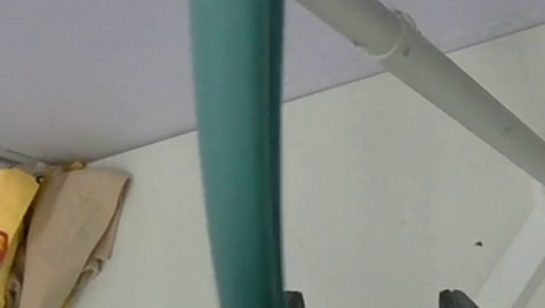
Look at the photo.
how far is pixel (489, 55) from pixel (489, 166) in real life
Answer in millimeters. 102 mm
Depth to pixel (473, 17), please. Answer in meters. 0.549 m
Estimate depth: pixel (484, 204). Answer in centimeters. 52.2 cm
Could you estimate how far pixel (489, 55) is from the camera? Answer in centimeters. 56.7 cm
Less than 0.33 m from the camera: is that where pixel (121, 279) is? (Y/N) N
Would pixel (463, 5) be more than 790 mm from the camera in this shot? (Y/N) N
